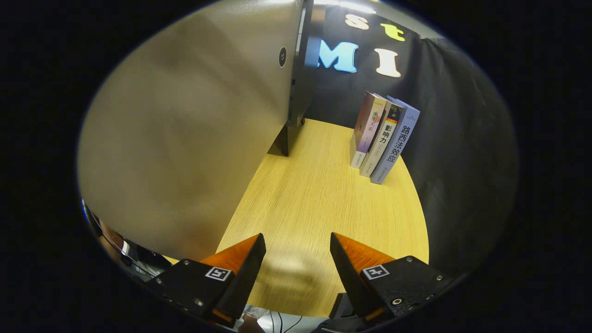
Is the table at [319, 203] out past 13 cm from the camera? Write 1 for yes and 0 for no.
Answer:
1
Checking: how far is the spot at pixel [294, 141] from my camera right now? Measure in centimetres. Round it. Just the number.
Answer:
46
please estimate depth for the spot at pixel [229, 123]
Measure in centimetres. Round it. Just the number.
Answer:
12
What depth does the camera see the spot at pixel [388, 145] at? Measure in centimetres. Round it. Just the number.
Answer:
28
Could you estimate how far the spot at pixel [239, 225] is from the camera? Measure in centimetres. Round it. Just the number.
Answer:
24
Tell me which of the spot at pixel [320, 258] and the spot at pixel [311, 77] is more distant from the lens.
Answer:
spot at pixel [311, 77]
If I'm looking through this camera, how far away is the spot at pixel [291, 62]? Measure in centimetres. Round it. Just the number.
Answer:
20
